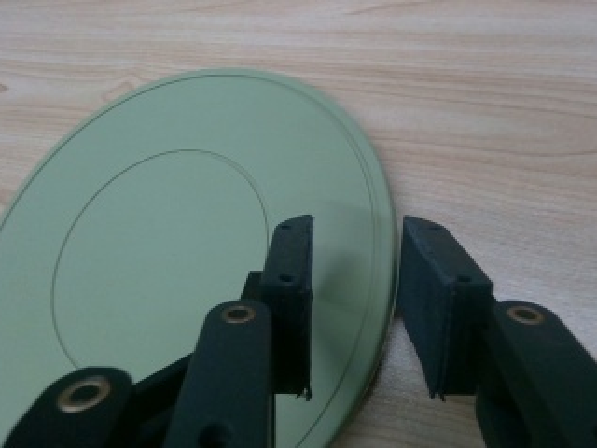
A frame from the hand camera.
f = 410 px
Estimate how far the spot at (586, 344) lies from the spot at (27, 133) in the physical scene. about 23.2 centimetres
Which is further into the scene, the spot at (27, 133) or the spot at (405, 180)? the spot at (27, 133)
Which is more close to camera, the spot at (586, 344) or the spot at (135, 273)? the spot at (586, 344)
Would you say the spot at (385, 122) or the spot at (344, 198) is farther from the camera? the spot at (385, 122)
